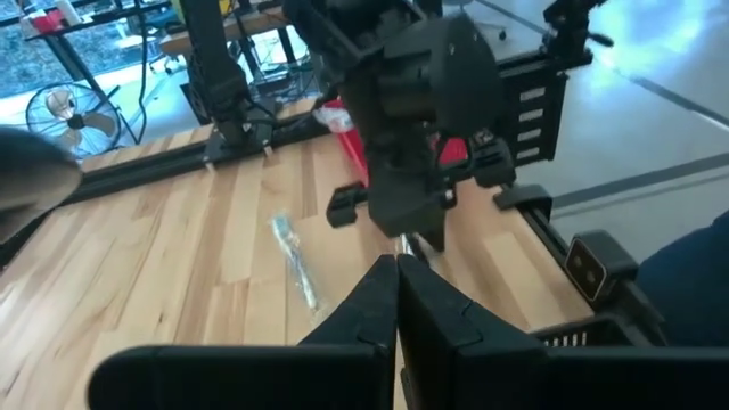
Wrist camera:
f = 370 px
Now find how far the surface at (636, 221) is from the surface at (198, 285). 1531 mm
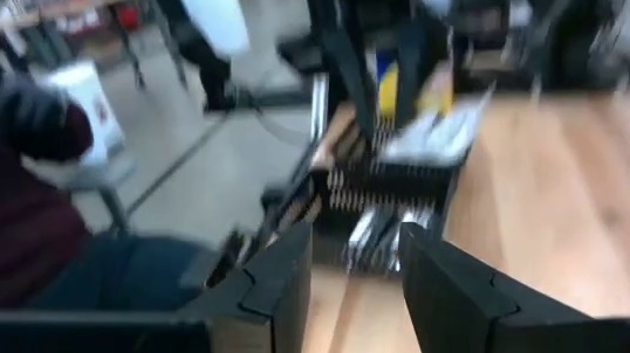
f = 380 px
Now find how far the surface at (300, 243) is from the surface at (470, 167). 410 mm
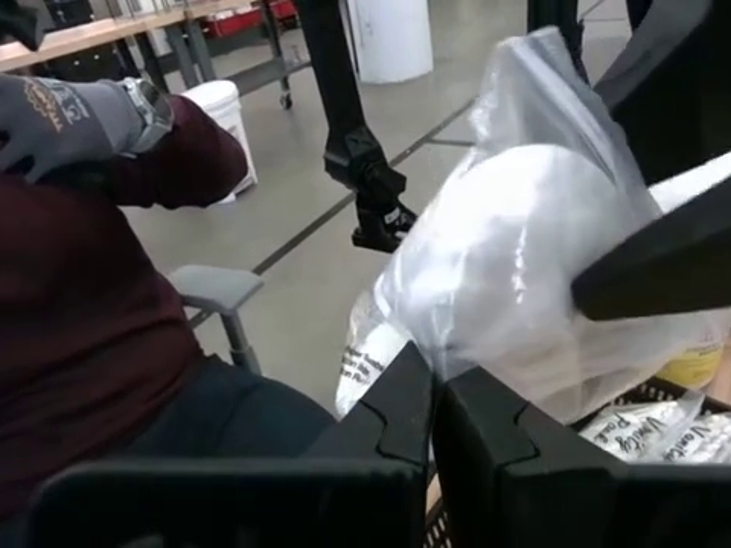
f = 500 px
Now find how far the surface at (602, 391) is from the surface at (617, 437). 295 mm
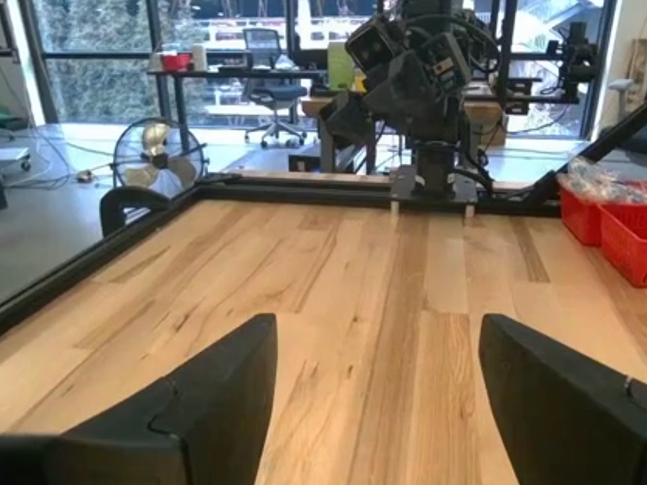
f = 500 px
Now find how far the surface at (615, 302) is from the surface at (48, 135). 5034 mm
